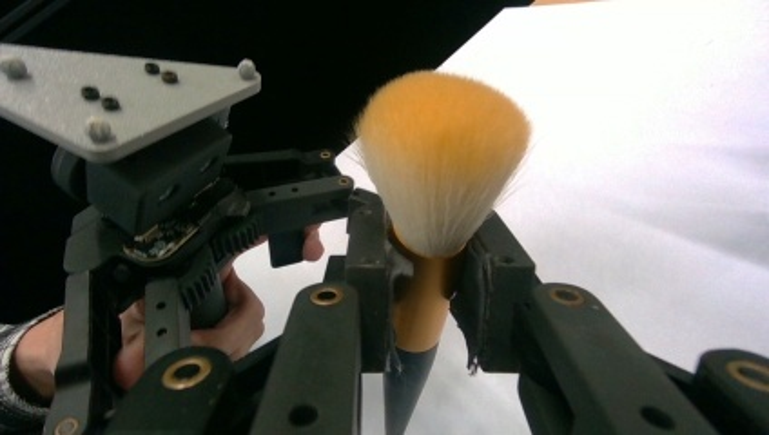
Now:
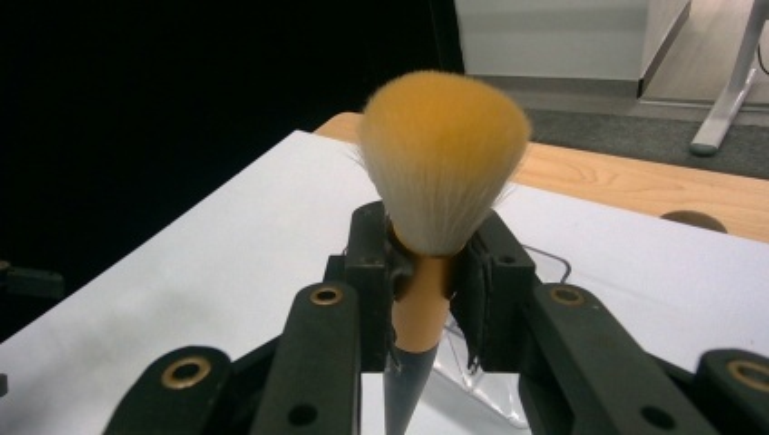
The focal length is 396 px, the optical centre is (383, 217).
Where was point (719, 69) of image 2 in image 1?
out of view
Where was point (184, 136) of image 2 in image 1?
[358, 57]
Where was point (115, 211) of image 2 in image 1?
[302, 137]
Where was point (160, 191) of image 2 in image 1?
[339, 116]
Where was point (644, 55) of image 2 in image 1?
out of view
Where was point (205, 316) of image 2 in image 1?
hidden
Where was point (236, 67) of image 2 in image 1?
out of view
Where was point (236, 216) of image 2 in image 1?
hidden
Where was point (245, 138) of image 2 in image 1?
[416, 56]
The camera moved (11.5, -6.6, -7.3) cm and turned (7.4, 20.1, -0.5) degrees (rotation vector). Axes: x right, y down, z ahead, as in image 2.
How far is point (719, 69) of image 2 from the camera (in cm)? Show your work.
Same point in image 1: out of view, so can't triangulate
Depth ≈ 154.0 cm
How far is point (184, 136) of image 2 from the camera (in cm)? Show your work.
Same point in image 1: (358, 57)
Lens distortion: small
With the camera's turn undone = (358, 57) rotated by (-7.4, -20.1, 0.5) degrees = (215, 102)
Shift in y = 102 − 136 = -34 px
Pixels from centre = 102 − 217 = -115 px
Depth = (focal length × move down − pixels from centre × move ahead) ÷ shift = (396 × (-6.6) − (-115) × (-7.3)) ÷ (-34) = (-2613.6 − 839.5) ÷ (-34) = -3453.1 ÷ (-34) = 101.6 cm
